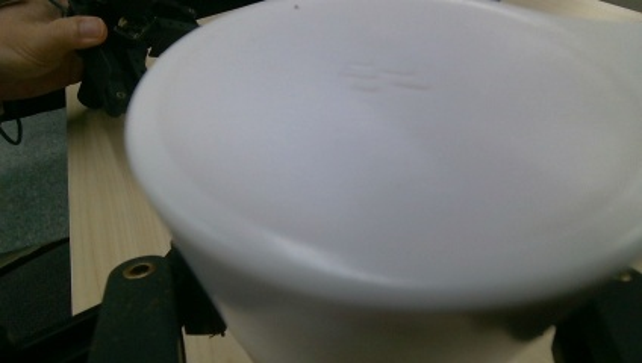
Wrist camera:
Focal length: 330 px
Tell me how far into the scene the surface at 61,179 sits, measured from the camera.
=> The range from the camera to the surface at 61,179 is 113.1cm.
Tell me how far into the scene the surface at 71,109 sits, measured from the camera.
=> The range from the camera to the surface at 71,109 is 30.8cm.
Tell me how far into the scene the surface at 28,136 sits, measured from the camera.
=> The range from the camera to the surface at 28,136 is 129.3cm.
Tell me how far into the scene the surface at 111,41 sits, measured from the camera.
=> The range from the camera to the surface at 111,41 is 25.5cm.
